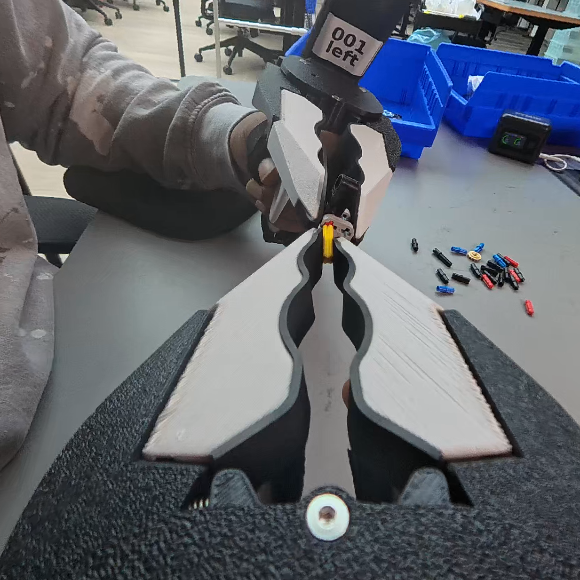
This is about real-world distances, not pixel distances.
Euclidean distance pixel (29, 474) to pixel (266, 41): 428.5 cm
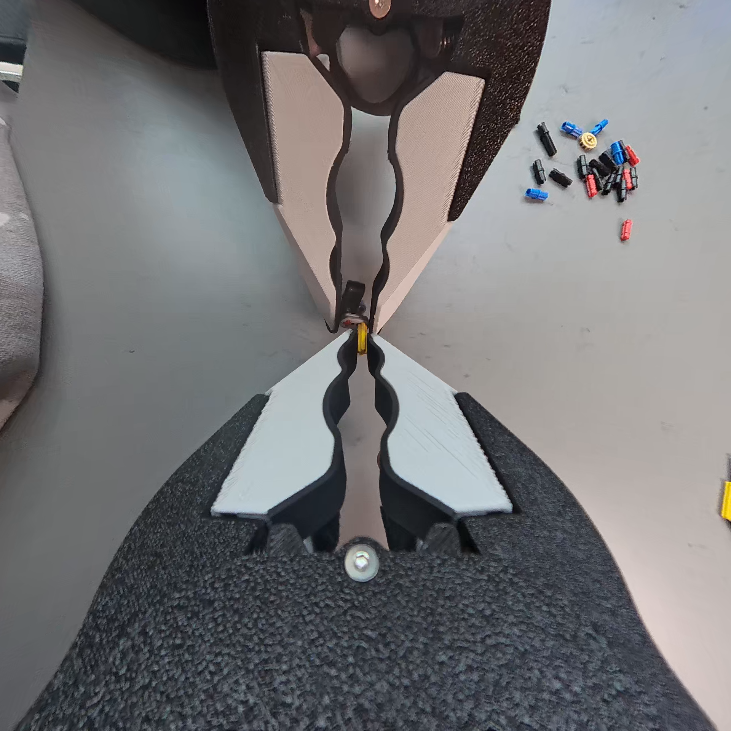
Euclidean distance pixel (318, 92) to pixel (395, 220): 4.5 cm
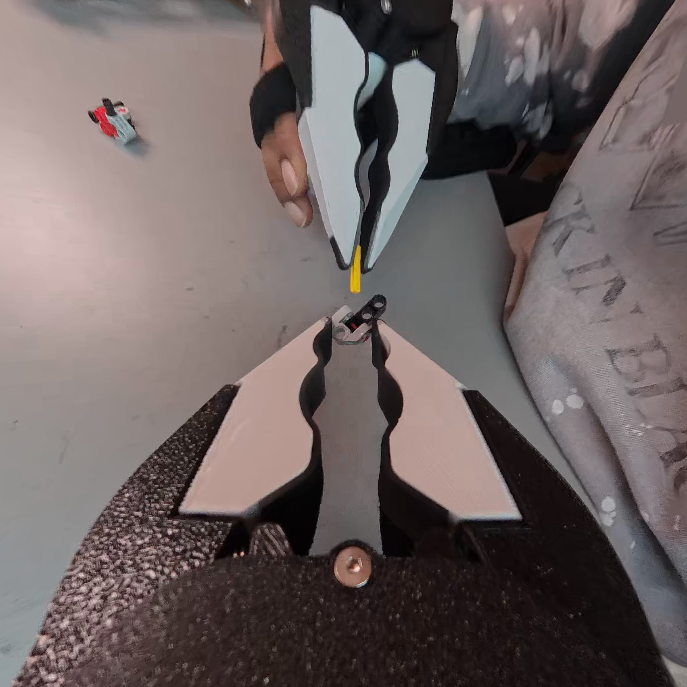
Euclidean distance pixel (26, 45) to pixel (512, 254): 40.4 cm
